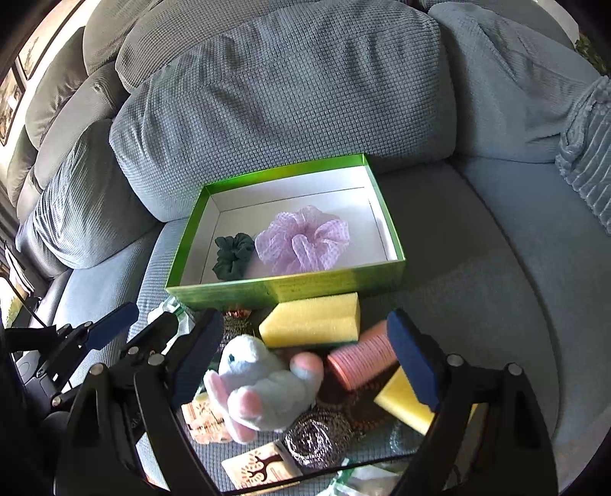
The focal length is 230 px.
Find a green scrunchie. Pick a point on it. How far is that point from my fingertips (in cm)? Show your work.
Where the fingertips would meet: at (308, 311), depth ≈ 12.9 cm
Green scrunchie: at (236, 250), depth ≈ 32.3 cm
Forward = object depth - fingertip depth = 32.3 - 12.9 = 19.4 cm
Right of the fingertips ≈ -10.1 cm
Down from the fingertips ≈ -3.3 cm
Total distance = sqrt(forward^2 + right^2 + down^2) = sqrt(19.4^2 + (-10.1)^2 + (-3.3)^2) = 22.1 cm
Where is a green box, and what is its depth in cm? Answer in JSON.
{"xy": [340, 186], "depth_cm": 38.8}
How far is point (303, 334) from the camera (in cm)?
20.5
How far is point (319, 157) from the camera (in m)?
0.346
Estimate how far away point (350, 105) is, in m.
0.290
